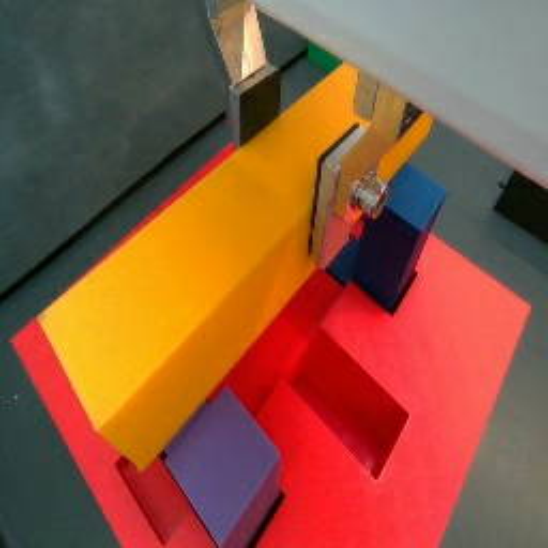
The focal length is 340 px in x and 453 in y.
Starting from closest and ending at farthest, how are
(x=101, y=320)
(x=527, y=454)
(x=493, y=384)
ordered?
(x=101, y=320), (x=493, y=384), (x=527, y=454)

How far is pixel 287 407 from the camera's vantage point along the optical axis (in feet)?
0.599

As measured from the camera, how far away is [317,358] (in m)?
0.220

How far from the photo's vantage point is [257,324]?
12.8 centimetres

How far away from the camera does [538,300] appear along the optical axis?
0.273 meters

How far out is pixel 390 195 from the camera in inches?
6.87

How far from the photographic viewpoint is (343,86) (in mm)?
155

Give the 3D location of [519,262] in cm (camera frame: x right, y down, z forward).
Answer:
(22.0, -0.9, 29.0)

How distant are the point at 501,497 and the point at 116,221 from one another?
1.127ft

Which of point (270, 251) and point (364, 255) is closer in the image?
point (270, 251)

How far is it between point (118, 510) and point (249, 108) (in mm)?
152

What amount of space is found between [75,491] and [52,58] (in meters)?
0.267

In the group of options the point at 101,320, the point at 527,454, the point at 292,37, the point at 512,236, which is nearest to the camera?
the point at 101,320

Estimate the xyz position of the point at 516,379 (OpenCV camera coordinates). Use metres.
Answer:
(0.183, 0.057, 0.243)

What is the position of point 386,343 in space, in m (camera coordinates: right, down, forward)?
(0.070, 0.030, 0.198)

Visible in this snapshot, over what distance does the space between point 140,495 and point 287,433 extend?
0.081 m

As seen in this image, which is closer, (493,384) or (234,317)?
(234,317)

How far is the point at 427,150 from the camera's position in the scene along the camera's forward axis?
1.178 ft

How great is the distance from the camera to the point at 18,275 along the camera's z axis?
0.281 meters

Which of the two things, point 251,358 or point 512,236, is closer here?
point 251,358

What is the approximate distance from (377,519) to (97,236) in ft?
0.934

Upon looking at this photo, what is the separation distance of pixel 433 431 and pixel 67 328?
173mm

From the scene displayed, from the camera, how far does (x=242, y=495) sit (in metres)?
0.115
